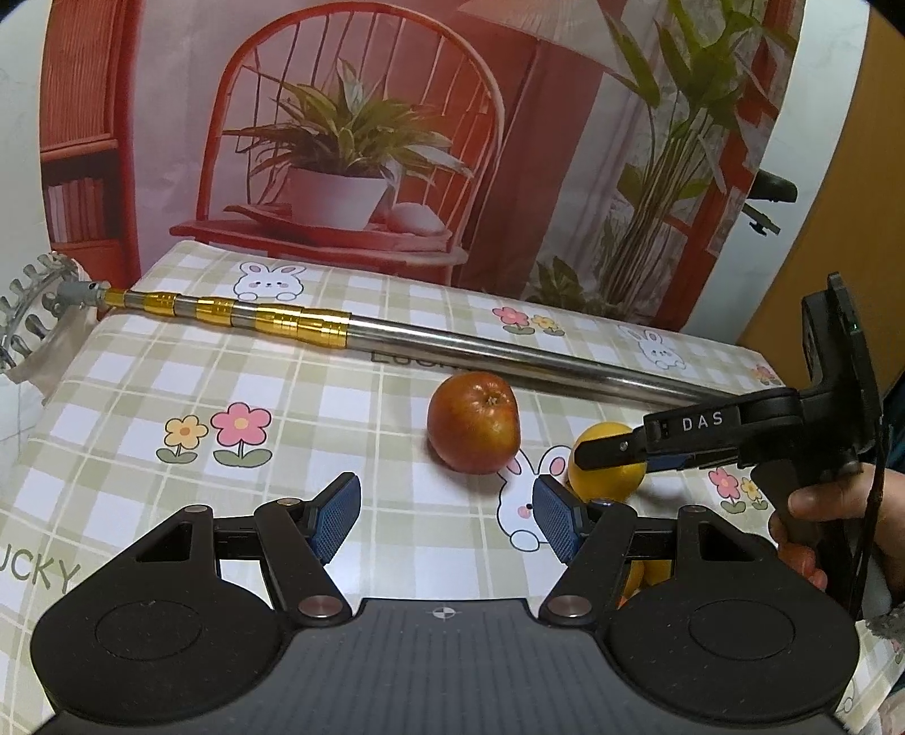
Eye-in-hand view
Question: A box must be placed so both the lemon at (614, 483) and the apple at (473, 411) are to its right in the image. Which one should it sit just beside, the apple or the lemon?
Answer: the apple

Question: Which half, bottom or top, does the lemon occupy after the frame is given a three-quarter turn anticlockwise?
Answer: bottom

